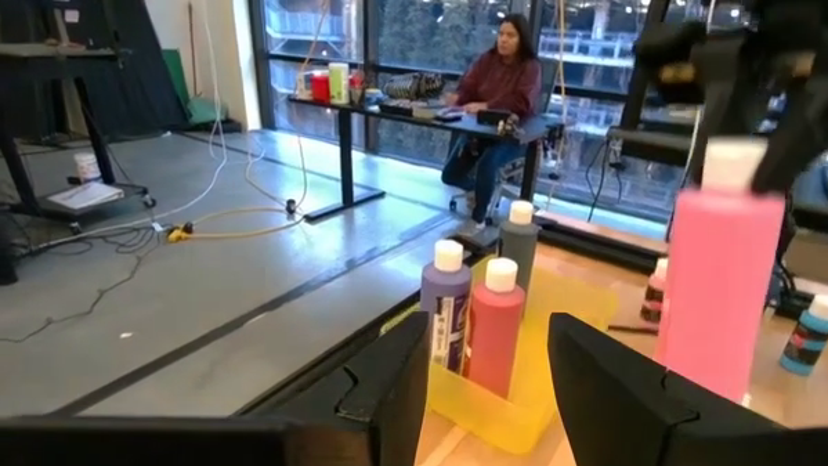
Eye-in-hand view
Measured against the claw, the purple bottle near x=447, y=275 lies left.
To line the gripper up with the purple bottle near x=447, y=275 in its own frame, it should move 1.1 centimetres left and 11.1 centimetres down.
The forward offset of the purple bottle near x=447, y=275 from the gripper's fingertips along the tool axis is 29.8 centimetres.
